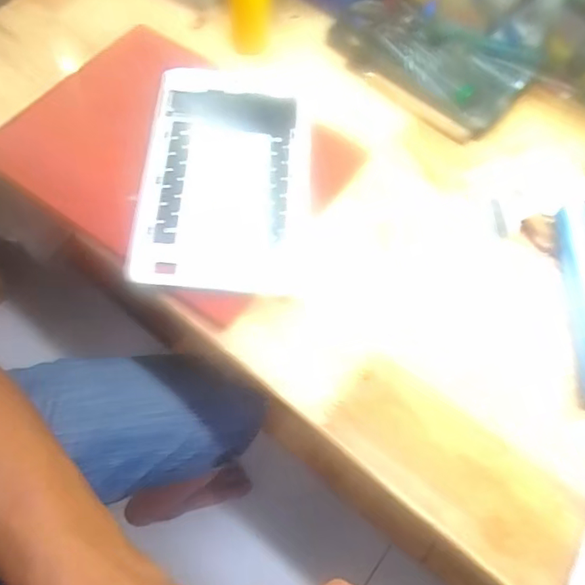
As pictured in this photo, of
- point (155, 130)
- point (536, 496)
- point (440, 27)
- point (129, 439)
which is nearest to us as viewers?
point (536, 496)

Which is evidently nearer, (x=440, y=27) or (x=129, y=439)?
(x=440, y=27)

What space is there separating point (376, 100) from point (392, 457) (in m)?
0.282

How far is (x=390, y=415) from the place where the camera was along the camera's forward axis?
0.333m

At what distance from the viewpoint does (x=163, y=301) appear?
1.124 feet

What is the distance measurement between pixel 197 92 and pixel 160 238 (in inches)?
5.71

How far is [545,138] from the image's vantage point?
16.65 inches

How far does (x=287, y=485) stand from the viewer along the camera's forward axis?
96.3 centimetres

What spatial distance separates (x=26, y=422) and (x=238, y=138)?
25.3 centimetres

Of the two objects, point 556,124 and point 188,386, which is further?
point 188,386

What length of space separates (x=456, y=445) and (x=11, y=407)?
0.270 m

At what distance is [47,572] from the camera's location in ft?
0.646

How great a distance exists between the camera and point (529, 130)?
42.4 centimetres

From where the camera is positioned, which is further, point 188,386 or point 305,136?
point 188,386

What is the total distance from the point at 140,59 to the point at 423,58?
24.4 centimetres

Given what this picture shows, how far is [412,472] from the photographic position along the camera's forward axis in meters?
0.315

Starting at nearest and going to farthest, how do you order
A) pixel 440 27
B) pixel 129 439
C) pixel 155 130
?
1. pixel 155 130
2. pixel 440 27
3. pixel 129 439

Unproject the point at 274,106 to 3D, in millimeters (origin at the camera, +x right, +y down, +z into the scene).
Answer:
(-15, -153, 417)

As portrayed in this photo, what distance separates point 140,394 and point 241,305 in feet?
0.774

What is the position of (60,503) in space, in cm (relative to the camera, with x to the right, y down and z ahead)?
(-10.6, 9.6, 22.5)

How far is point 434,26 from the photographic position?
451 mm

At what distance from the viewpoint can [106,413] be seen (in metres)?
0.502

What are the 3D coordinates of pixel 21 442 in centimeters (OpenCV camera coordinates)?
(-14.0, 7.7, 25.5)
